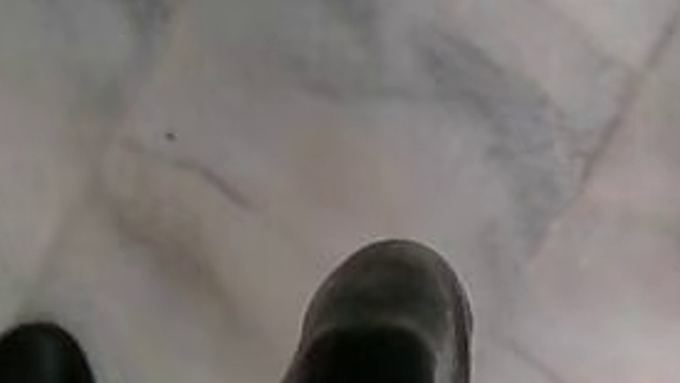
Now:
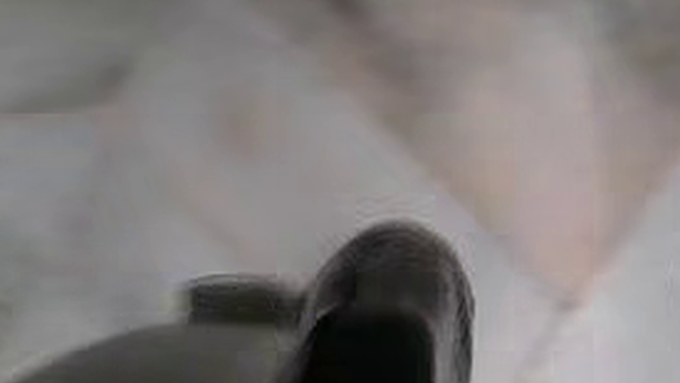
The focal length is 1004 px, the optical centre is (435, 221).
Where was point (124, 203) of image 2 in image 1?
out of view
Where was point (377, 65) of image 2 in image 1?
out of view
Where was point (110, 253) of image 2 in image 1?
out of view
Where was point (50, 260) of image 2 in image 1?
out of view
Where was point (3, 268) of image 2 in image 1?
out of view
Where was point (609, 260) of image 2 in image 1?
out of view
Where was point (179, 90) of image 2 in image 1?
out of view
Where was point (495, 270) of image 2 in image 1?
out of view
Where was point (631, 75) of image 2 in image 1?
out of view
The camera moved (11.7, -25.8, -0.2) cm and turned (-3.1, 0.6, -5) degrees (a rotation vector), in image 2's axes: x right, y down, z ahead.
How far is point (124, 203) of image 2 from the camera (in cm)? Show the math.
In image 1: out of view, so can't triangulate
Depth by eye ≈ 61.9 cm
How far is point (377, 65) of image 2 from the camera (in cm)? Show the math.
In image 1: out of view, so can't triangulate
Depth by eye ≈ 61.1 cm
